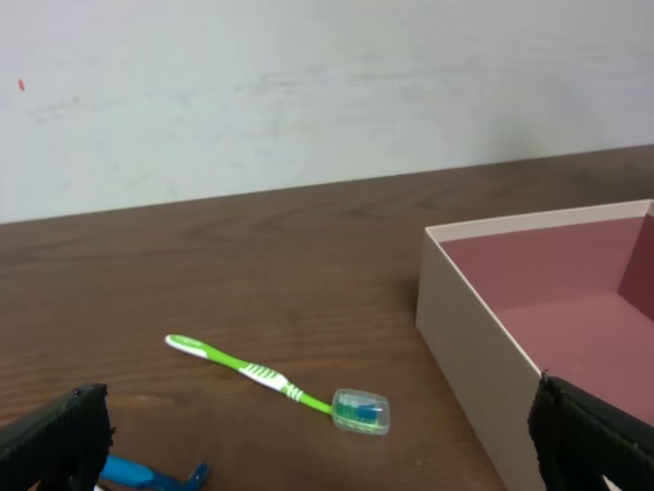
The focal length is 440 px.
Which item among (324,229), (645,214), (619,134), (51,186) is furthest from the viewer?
(619,134)

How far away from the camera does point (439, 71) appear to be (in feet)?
1.954

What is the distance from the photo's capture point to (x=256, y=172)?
0.609 metres

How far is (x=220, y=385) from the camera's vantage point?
320 millimetres

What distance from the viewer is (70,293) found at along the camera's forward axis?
16.68 inches

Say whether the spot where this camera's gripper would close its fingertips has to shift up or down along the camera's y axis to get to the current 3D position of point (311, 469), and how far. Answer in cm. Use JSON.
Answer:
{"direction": "down", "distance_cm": 10.0}

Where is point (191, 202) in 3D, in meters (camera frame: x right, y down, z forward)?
(-0.186, -0.059, 0.599)

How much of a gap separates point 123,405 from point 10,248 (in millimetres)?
325

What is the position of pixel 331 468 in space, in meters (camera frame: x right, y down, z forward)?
(0.003, 0.133, 0.263)

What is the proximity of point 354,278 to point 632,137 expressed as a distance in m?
0.589

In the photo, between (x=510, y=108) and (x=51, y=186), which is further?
(x=510, y=108)

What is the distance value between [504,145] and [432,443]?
52.6cm

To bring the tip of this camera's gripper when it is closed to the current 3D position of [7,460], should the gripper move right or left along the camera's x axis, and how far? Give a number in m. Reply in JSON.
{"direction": "left", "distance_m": 0.044}

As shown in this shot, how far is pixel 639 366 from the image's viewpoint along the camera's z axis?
325mm

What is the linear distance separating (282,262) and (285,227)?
0.080 meters

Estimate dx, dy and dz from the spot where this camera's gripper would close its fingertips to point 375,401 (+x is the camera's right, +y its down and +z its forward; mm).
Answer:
(35, 65, 187)

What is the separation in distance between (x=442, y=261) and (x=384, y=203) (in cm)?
28.7

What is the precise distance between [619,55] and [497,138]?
7.90 inches

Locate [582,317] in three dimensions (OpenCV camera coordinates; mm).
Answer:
(211, 59, 372)

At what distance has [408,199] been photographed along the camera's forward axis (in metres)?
0.585

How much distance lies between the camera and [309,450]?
0.274 m

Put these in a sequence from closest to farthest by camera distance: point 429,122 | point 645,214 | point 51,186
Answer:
point 645,214 < point 51,186 < point 429,122

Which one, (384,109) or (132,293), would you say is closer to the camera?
(132,293)

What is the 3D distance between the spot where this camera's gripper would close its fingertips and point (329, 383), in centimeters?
23.4

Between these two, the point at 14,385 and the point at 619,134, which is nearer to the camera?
the point at 14,385

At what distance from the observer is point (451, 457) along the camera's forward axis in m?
0.268

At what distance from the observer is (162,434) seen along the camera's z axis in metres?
0.286
